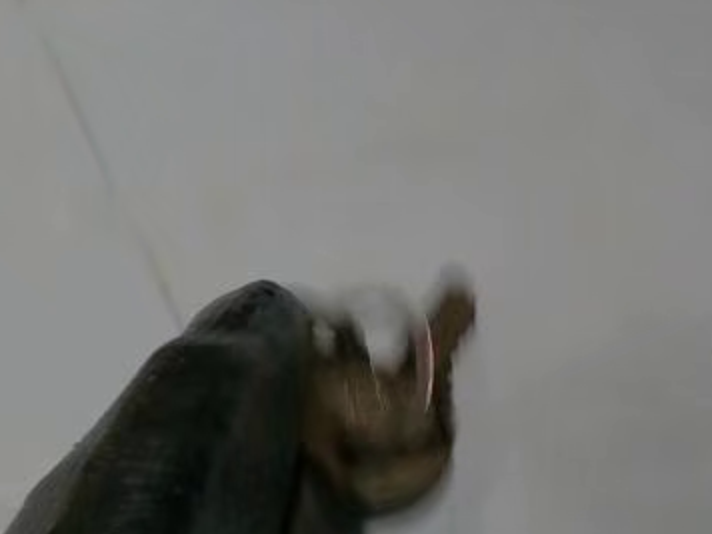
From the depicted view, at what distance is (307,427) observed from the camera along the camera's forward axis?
0.11 m

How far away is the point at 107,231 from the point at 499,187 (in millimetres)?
77

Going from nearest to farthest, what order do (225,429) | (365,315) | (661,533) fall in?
(225,429)
(661,533)
(365,315)

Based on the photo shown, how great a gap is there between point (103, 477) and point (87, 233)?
0.337ft

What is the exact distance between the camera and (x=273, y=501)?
91 millimetres

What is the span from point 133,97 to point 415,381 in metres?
0.12

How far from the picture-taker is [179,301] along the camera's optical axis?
140 mm

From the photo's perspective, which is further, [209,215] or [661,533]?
[209,215]

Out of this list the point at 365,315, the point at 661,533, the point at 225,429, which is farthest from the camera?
the point at 365,315

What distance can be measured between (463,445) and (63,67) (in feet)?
0.52

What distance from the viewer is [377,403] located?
115 millimetres

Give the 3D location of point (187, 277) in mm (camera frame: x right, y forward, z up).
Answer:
(-30, 146, -2)

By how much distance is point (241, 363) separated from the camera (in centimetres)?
8.3

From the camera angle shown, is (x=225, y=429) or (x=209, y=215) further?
(x=209, y=215)

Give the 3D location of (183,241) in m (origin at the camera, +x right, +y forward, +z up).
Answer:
(-0.032, 0.155, 0.005)

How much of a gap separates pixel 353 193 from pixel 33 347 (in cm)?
6.5

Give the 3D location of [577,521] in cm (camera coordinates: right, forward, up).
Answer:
(2.9, 10.4, -3.3)

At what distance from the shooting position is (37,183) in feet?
0.57

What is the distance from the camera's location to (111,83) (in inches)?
8.20

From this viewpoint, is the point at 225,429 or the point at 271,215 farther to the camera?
the point at 271,215

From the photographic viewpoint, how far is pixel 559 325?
0.13 metres

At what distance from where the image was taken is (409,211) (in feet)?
0.52

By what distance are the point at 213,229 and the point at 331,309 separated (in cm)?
3.7
